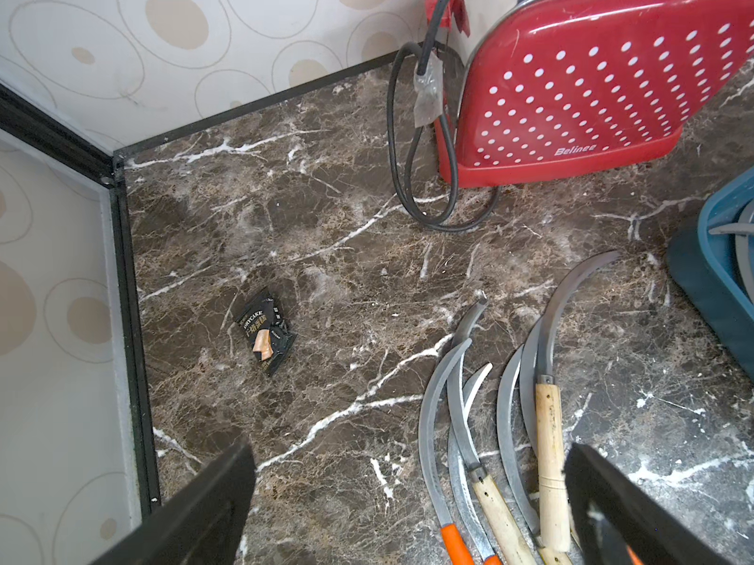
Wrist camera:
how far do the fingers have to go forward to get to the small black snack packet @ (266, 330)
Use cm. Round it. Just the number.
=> 22
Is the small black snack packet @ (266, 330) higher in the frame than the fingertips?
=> yes
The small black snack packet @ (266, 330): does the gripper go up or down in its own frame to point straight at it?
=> down
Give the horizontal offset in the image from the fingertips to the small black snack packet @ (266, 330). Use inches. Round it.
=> 6 left
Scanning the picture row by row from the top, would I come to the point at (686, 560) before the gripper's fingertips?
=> no
